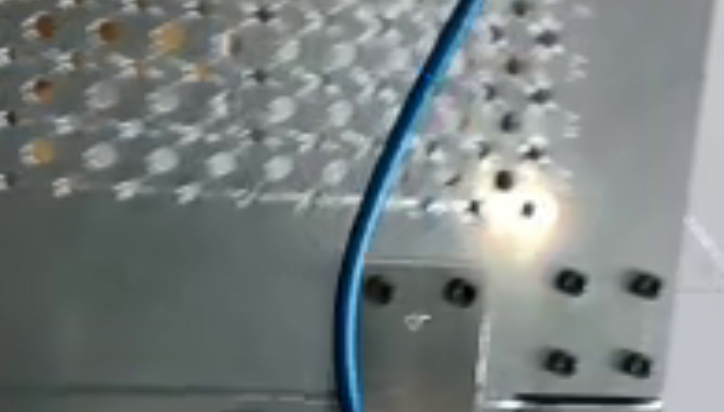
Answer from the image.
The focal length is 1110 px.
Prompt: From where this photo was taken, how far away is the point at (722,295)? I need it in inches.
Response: about 18.5 inches

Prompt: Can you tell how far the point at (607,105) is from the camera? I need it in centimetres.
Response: about 41.5 centimetres

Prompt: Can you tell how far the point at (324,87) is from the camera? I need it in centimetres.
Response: about 39.9 centimetres

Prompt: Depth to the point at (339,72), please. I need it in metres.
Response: about 0.399 metres

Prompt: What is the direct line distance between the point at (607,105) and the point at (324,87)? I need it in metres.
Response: about 0.105 metres

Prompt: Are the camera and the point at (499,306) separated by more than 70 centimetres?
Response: no

